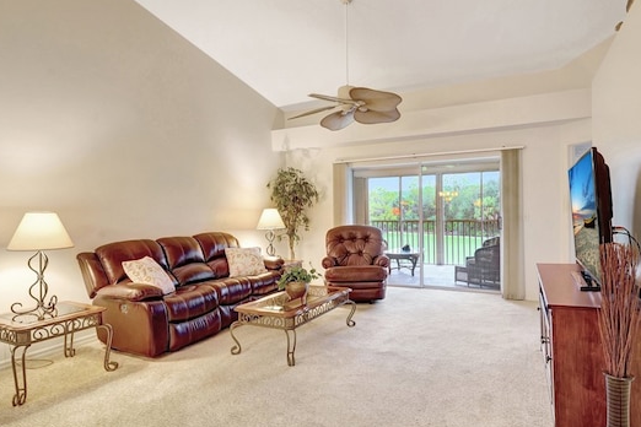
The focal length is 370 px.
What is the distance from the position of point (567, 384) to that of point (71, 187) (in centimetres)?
439

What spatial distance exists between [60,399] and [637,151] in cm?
415

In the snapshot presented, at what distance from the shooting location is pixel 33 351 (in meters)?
3.51

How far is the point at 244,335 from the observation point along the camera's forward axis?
3983 mm

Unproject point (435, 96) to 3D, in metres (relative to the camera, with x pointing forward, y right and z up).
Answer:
(5.47, 1.71, 1.74)

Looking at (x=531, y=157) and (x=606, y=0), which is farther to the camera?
(x=531, y=157)

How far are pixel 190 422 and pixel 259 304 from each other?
4.26 feet

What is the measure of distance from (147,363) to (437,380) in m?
2.41

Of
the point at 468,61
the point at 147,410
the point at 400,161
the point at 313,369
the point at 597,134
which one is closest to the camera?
the point at 147,410

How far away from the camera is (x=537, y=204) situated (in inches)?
199

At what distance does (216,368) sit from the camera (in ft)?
10.2

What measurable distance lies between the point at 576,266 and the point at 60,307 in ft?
15.6

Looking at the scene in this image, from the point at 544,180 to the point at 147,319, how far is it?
5058 millimetres

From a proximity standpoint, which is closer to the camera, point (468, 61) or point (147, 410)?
point (147, 410)

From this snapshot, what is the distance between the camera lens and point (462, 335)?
3.71m

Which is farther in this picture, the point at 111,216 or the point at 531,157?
the point at 531,157

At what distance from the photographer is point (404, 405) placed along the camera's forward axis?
2402mm

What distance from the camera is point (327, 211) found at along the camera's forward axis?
6.67m

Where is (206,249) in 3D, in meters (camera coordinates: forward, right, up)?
(4.85, -1.45, -0.46)

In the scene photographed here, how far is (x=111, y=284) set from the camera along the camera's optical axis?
12.0 ft

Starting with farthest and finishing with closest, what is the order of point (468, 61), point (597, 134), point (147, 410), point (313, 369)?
point (468, 61), point (597, 134), point (313, 369), point (147, 410)

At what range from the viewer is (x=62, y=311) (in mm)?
3590

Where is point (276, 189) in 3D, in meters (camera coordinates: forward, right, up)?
(6.46, -0.74, 0.41)
